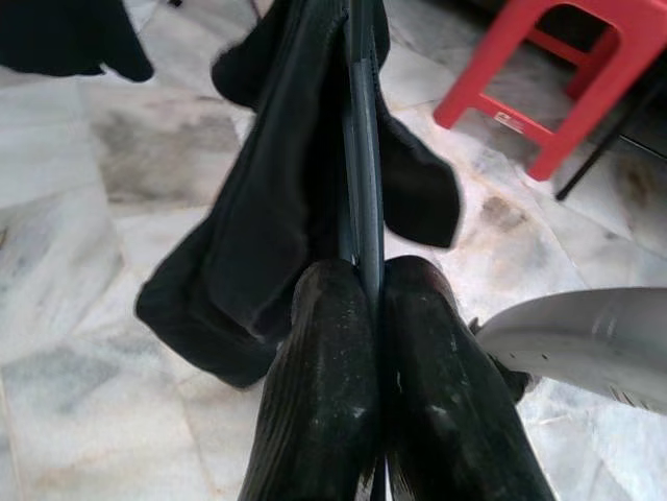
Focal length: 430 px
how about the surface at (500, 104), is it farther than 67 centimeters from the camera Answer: yes
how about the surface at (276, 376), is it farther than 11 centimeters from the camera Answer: no
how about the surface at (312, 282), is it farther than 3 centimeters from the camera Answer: yes
